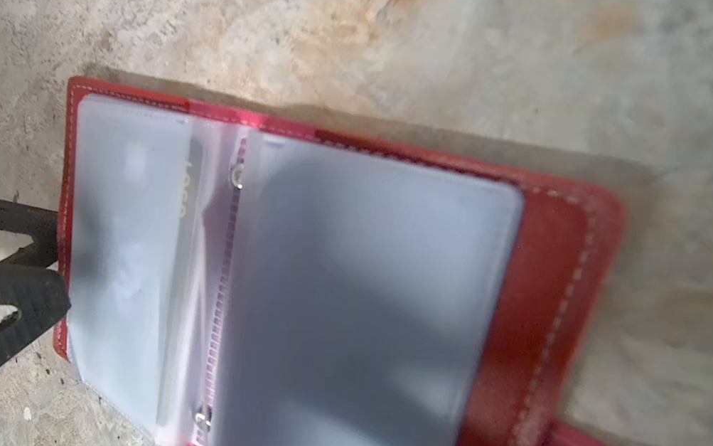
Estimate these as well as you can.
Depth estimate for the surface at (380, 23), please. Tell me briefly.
I'd estimate 11.1cm.
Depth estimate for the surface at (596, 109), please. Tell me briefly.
9.8cm or so.
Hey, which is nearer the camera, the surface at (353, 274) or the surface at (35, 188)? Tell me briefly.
The surface at (353, 274) is closest.
